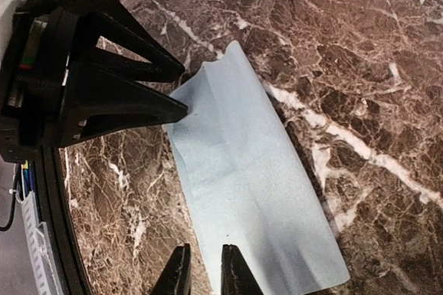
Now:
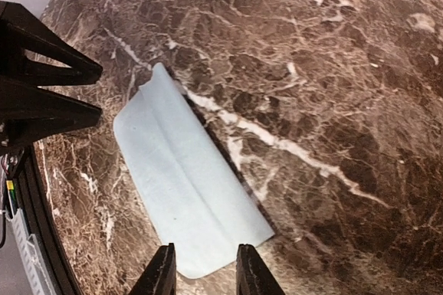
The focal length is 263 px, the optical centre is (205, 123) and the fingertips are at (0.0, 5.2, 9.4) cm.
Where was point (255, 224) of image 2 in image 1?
[329, 254]
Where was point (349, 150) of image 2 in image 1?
out of view
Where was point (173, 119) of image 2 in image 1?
[243, 112]
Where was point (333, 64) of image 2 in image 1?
[440, 73]
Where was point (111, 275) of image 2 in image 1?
[134, 287]
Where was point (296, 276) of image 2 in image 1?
out of view
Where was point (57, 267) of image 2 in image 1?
[67, 263]
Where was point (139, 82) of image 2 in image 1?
[197, 64]
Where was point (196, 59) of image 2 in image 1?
[274, 44]
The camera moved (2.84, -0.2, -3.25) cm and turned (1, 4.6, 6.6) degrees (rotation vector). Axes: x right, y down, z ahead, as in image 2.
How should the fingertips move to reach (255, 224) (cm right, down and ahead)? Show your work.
In image 1: (329, 254)
Lens distortion: too large to triangulate
Depth ≈ 13.1 cm
Right of the camera ≈ 2.7 cm
Down from the camera ≈ 5.4 cm
Offset = (right, down, depth) - fingertips = (2.7, 5.4, 13.1) - (0.0, 5.2, 9.4) = (2.7, 0.2, 3.7) cm
Is that point where the fingertips would close? no
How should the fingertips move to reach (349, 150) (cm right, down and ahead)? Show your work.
In image 1: out of view, so can't triangulate
Depth ≈ 11.4 cm
Right of the camera ≈ 7.0 cm
Down from the camera ≈ 1.3 cm
Offset = (right, down, depth) - fingertips = (7.0, 1.3, 11.4) - (0.0, 5.2, 9.4) = (7.0, -3.9, 2.0) cm
Is that point where the fingertips would close? no
